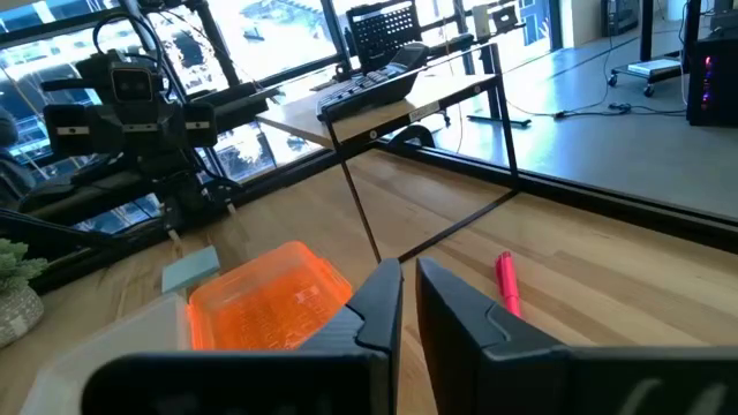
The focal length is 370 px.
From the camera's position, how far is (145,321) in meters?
0.39

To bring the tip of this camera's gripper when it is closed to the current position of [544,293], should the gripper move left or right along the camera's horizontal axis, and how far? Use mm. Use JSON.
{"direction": "right", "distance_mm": 130}

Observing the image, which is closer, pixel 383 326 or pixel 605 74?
pixel 383 326

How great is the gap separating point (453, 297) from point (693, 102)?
2.72m

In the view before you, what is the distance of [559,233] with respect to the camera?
1.219ft

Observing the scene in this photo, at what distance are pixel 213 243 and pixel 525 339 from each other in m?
0.60

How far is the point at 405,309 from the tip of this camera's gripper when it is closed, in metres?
0.24

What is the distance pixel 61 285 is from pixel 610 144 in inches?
100.59

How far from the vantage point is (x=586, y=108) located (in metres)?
2.64

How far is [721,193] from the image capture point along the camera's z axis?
1571mm

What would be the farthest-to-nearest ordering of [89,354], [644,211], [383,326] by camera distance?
[89,354] → [644,211] → [383,326]

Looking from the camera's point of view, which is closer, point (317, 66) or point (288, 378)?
point (288, 378)

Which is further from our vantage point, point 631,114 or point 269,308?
point 631,114

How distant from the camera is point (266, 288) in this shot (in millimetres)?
422

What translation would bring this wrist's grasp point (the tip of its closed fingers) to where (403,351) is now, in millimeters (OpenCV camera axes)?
(11, 94, 187)

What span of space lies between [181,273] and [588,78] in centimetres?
336.0

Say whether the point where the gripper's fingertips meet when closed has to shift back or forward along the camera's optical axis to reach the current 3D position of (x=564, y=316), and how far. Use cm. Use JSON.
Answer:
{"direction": "forward", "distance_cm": 17.4}

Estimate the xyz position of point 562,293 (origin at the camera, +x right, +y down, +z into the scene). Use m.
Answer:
(0.152, 0.069, 0.304)

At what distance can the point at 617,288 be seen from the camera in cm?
29.1

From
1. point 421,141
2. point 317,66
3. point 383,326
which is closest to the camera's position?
point 383,326

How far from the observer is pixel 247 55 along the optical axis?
2494 mm

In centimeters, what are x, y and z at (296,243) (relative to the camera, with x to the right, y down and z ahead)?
(-9.1, 4.1, 43.5)

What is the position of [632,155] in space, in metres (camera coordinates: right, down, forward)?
(1.411, -0.296, 2.039)

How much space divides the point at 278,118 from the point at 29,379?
0.42 metres

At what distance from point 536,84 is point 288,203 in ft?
10.40

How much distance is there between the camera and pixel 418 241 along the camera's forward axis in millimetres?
431

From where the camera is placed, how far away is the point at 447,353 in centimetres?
7.5
